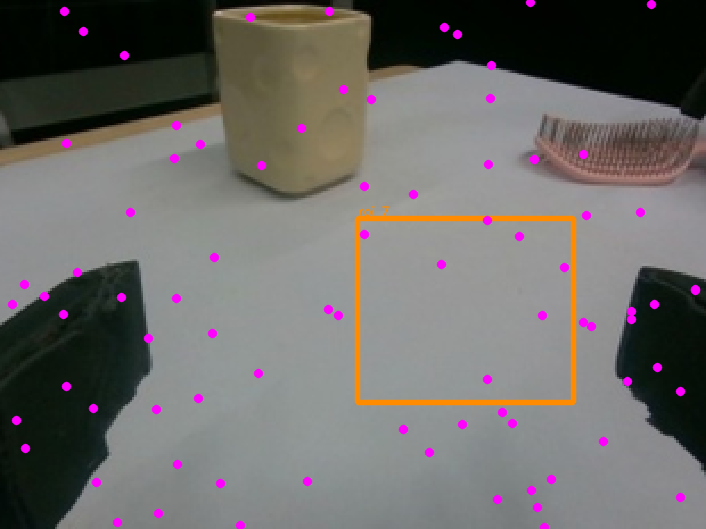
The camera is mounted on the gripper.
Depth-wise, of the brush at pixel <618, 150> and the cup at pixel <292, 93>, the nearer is the cup.
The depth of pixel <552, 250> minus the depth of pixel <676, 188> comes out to -8.3 centimetres.
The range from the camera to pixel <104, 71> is 155.8 centimetres.
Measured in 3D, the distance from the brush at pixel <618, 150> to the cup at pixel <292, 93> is 26.3 centimetres.
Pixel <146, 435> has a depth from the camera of 17.3 centimetres.
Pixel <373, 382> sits 20.0 centimetres from the camera.
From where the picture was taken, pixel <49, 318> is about 6.6 centimetres away.
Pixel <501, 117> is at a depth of 50.1 centimetres.
